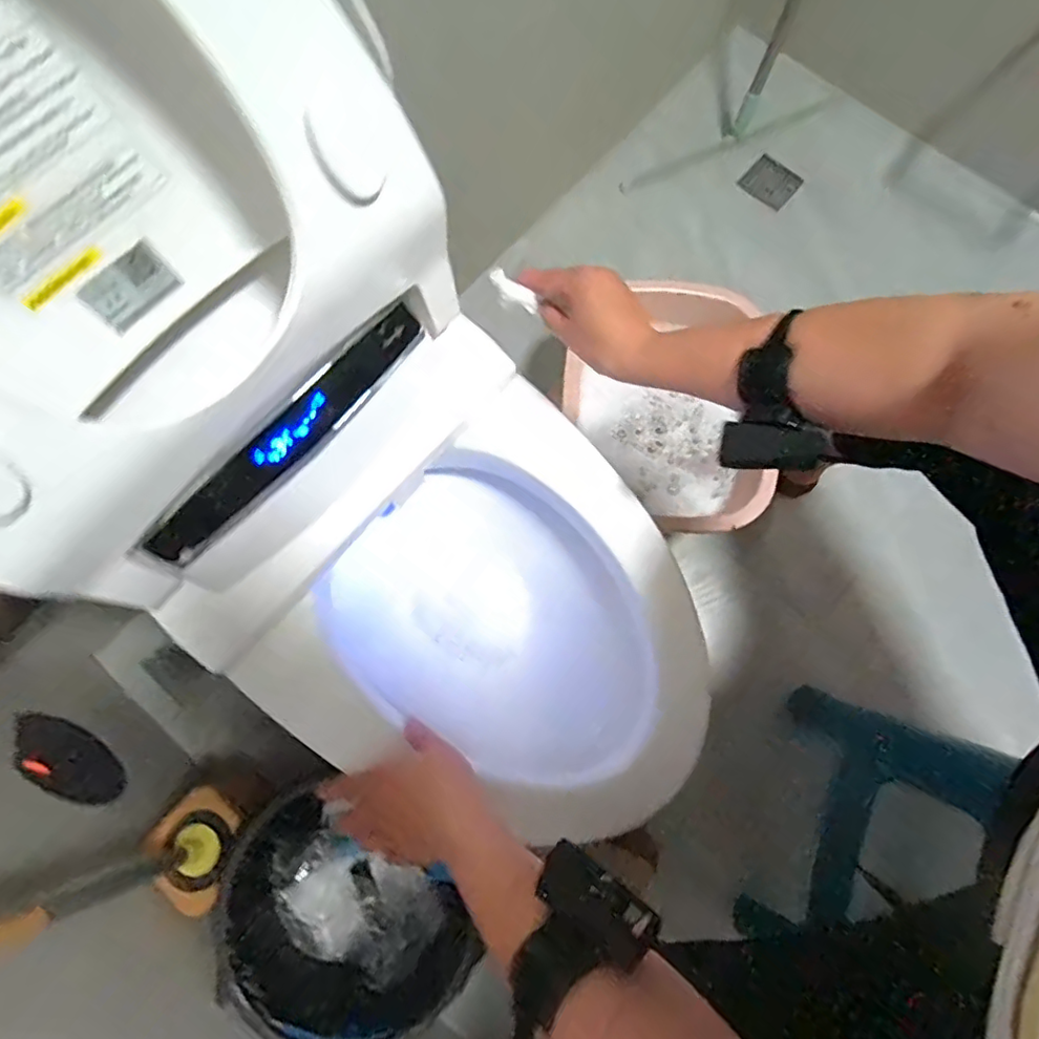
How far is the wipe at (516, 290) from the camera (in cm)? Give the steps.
Endpoints: (488, 275), (538, 311)
True size ≈ 5.7 cm
Apparent size = √((538 - 488)² + (311 - 275)²) = 62 px
Focal length ≈ 600 px
Depth = focal length × true size / apparent size = 600 × 5.7 / 62 = 55.2 cm
